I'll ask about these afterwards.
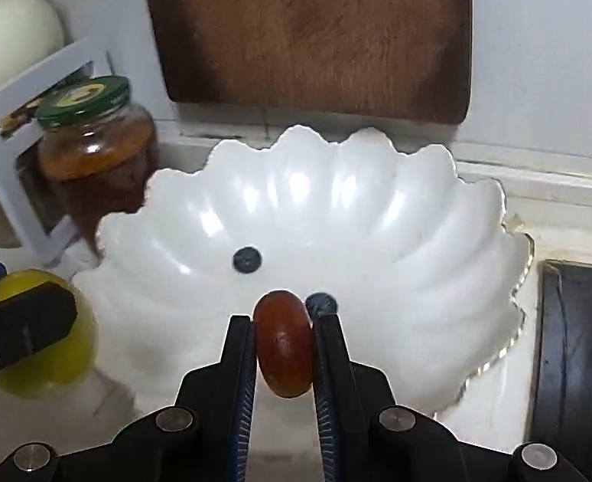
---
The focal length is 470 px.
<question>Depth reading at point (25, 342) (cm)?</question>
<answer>11.6 centimeters</answer>
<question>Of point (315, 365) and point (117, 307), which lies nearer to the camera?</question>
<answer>point (315, 365)</answer>
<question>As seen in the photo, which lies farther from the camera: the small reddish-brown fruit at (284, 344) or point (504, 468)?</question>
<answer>the small reddish-brown fruit at (284, 344)</answer>
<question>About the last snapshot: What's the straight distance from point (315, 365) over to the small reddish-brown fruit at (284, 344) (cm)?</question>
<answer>1.1 centimeters</answer>
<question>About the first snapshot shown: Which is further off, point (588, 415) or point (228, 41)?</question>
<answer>point (228, 41)</answer>
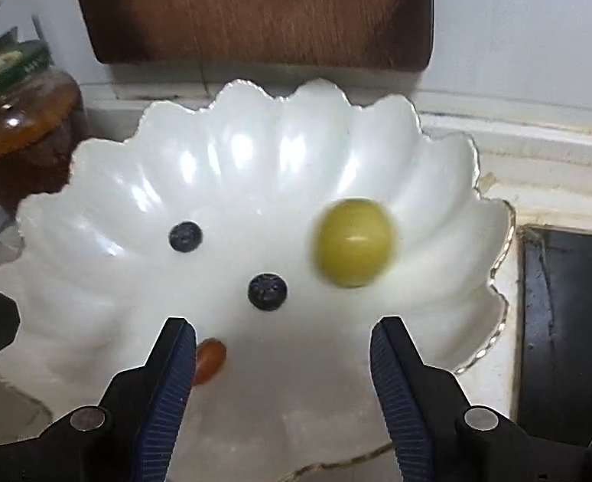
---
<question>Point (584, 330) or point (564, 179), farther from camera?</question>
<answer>point (564, 179)</answer>
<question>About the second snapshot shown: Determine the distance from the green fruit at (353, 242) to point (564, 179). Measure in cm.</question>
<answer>18.7 centimeters</answer>
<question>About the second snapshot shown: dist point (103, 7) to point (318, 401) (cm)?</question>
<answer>31.2 centimeters</answer>
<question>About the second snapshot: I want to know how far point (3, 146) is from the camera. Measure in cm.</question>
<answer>26.6 centimeters</answer>
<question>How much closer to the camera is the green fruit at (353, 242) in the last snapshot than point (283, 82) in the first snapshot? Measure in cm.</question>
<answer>11.7 centimeters</answer>
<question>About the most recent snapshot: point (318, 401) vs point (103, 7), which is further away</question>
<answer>point (103, 7)</answer>
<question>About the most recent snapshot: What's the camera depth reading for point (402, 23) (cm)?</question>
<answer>25.1 centimeters</answer>
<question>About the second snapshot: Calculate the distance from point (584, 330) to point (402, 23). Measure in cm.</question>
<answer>20.6 centimeters</answer>
